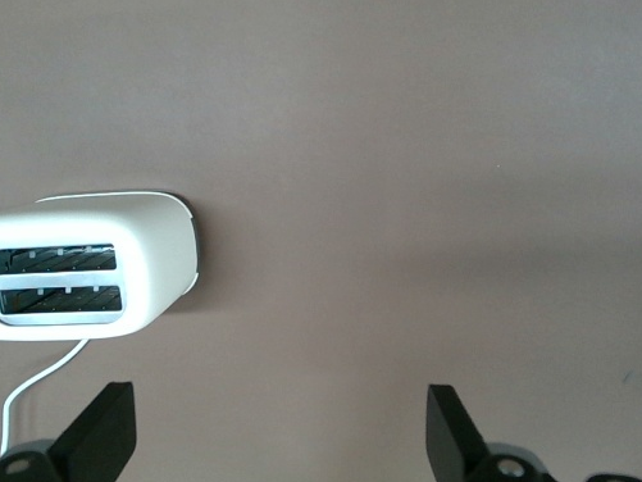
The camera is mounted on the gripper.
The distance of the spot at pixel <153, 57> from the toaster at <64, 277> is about 11 inches.
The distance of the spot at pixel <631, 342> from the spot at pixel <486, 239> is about 9 inches.
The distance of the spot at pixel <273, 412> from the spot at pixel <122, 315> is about 11 inches.
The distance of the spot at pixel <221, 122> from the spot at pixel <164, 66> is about 4 inches.
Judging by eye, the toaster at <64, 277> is 19 inches from the camera.
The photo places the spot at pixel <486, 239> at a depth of 24 inches.
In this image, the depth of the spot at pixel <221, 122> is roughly 23 inches.
